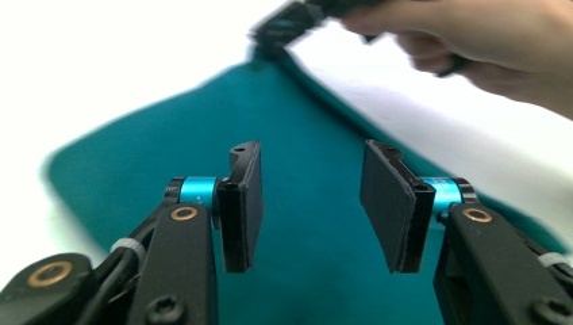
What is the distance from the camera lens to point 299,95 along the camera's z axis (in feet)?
0.816

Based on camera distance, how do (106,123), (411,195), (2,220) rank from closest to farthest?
(411,195) → (2,220) → (106,123)

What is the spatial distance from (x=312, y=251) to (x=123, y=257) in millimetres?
123

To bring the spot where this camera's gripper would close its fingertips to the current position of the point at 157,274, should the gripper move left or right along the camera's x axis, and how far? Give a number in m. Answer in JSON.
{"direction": "left", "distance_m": 0.033}

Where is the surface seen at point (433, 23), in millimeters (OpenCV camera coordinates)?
(87, -82, 172)

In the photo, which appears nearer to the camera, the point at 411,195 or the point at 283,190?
the point at 411,195

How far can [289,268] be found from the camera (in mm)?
165

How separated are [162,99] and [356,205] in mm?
160

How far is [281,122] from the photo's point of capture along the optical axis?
0.229m

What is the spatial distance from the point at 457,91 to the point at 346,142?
0.160m

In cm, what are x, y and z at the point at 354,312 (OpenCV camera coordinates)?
(3.7, 8.1, 15.9)

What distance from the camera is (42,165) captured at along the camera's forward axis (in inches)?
7.07

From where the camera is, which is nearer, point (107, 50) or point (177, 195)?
point (177, 195)

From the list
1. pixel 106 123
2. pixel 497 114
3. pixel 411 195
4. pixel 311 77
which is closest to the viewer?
pixel 411 195

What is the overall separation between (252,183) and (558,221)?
246 millimetres

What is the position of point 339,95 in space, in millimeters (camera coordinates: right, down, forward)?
(48, -61, 267)

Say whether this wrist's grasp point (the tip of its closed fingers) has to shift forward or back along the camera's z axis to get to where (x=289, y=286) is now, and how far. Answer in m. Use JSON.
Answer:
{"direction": "forward", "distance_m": 0.047}

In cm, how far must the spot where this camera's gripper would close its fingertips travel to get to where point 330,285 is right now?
8.1

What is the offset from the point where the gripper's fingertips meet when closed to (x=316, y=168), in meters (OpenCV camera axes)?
(0.012, -0.003, 0.094)

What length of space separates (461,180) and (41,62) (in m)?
0.307

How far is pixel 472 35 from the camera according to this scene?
0.167 metres

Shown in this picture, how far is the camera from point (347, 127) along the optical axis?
23.4 centimetres

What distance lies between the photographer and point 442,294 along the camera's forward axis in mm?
75

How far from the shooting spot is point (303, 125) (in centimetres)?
23.0

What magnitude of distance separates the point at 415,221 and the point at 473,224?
0.046 ft

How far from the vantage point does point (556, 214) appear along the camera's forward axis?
21.7 centimetres

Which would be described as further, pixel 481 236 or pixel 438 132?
pixel 438 132
